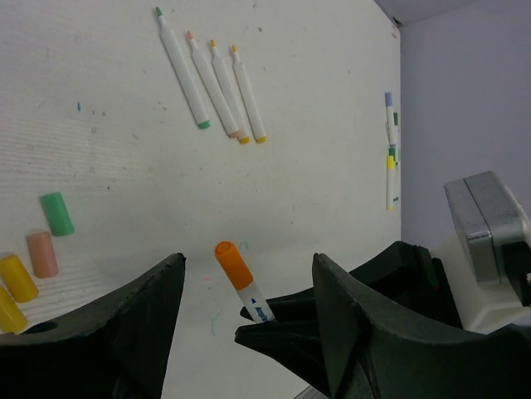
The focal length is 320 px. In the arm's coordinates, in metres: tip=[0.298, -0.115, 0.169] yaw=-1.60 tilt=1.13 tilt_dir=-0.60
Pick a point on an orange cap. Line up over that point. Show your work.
Orange cap: at (227, 255)
Where the gripper would land: (104, 235)
Offset right in the image ≈ 0.012 m
Offset up in the image ≈ -0.004 m
Image right, in the arm's axes = (cos(yaw), sin(yaw)) = (cos(-1.60), sin(-1.60)) = (-0.029, -1.000)
Image up, in the arm's axes = (-sin(yaw), cos(yaw)) = (1.000, -0.029)
Move = offset right × image right + offset up × image up = 0.012 × (-0.029, -1.000) + (-0.004) × (1.000, -0.029) = (-0.004, -0.012) m
New position = tip + move = (0.298, -0.115) + (-0.004, -0.012) = (0.294, -0.127) m
Length of the move = √((-0.004)² + (-0.012)²) = 0.013 m
Already lined up (within 0.02 m)? 0.013 < 0.02, so yes
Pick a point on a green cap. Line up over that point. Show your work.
Green cap: at (54, 207)
Where the gripper would land: (104, 235)
Offset right in the image ≈ -0.037 m
Offset up in the image ≈ 0.022 m
Image right, in the arm's axes = (cos(yaw), sin(yaw)) = (cos(-1.60), sin(-1.60)) = (-0.029, -1.000)
Image up, in the arm's axes = (-sin(yaw), cos(yaw)) = (1.000, -0.029)
Move = offset right × image right + offset up × image up = -0.037 × (-0.029, -1.000) + 0.022 × (1.000, -0.029) = (0.023, 0.036) m
New position = tip + move = (0.298, -0.115) + (0.023, 0.036) = (0.321, -0.079) m
Length of the move = √(0.023² + 0.036²) = 0.043 m
Already lined up (within 0.02 m)? 0.043 ≥ 0.02, so no
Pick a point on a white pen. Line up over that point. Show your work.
White pen: at (205, 72)
Where the gripper would land: (104, 235)
Offset right in the image ≈ 0.091 m
Offset up in the image ≈ 0.158 m
Image right, in the arm's axes = (cos(yaw), sin(yaw)) = (cos(-1.60), sin(-1.60)) = (-0.029, -1.000)
Image up, in the arm's axes = (-sin(yaw), cos(yaw)) = (1.000, -0.029)
Move = offset right × image right + offset up × image up = 0.091 × (-0.029, -1.000) + 0.158 × (1.000, -0.029) = (0.155, -0.096) m
New position = tip + move = (0.298, -0.115) + (0.155, -0.096) = (0.453, -0.211) m
Length of the move = √(0.155² + (-0.096)²) = 0.182 m
Already lined up (within 0.02 m)? 0.182 ≥ 0.02, so no
